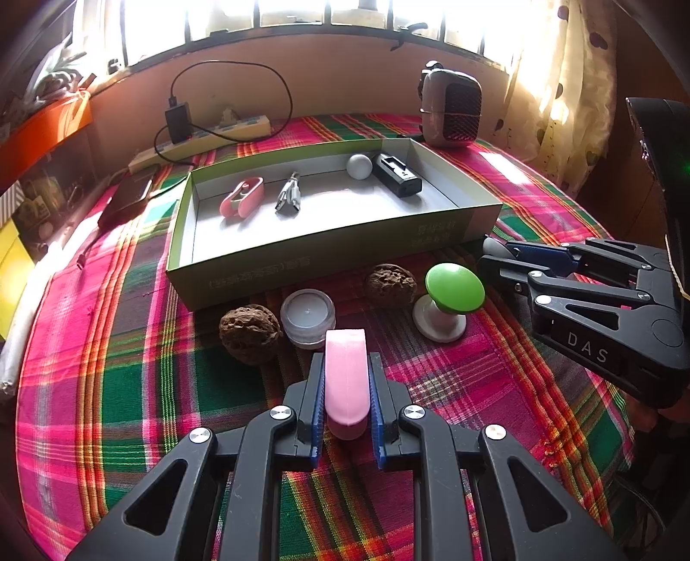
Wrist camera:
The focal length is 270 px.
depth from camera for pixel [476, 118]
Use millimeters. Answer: 325 mm
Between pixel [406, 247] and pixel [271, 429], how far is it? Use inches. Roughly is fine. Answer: 6 in
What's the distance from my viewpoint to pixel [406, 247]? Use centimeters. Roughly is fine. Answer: 17 cm
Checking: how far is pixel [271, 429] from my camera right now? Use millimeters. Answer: 68 mm
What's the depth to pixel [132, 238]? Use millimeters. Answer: 197 mm
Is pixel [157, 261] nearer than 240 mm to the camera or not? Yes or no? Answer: yes
